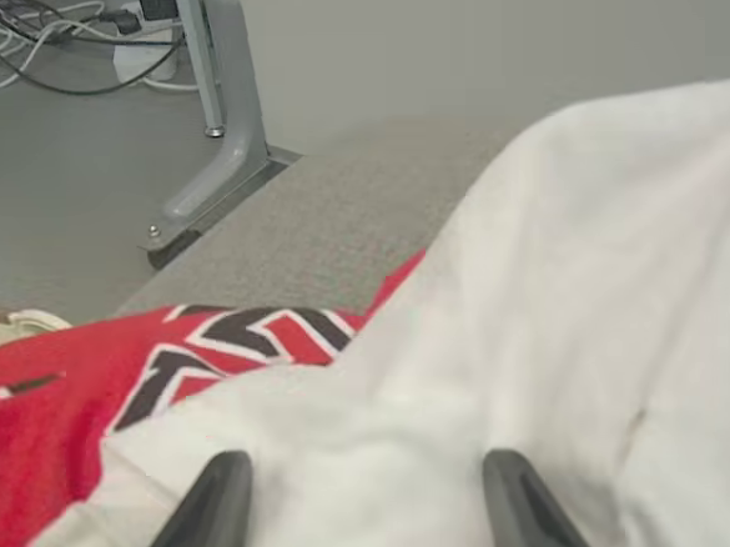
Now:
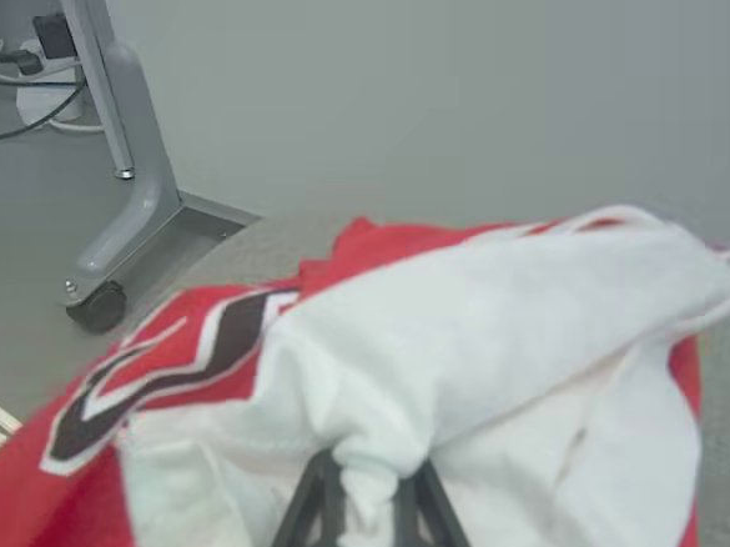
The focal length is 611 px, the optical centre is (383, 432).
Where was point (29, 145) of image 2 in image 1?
[123, 102]
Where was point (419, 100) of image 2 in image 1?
[532, 37]
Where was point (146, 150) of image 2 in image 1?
[239, 101]
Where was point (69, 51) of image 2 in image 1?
[169, 13]
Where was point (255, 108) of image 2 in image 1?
[353, 50]
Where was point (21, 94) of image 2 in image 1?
[119, 52]
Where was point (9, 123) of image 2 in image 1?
[105, 79]
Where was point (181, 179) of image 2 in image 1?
[270, 131]
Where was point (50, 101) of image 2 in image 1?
[146, 59]
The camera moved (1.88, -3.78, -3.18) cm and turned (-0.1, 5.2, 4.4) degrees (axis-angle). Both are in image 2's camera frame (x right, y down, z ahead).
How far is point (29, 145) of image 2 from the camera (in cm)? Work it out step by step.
Same point in image 1: (123, 102)
Lens distortion: too large to triangulate
Depth ≈ 93.9 cm
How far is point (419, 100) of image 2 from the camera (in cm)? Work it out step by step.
Same point in image 1: (532, 37)
Lens distortion: too large to triangulate
Depth ≈ 51.6 cm
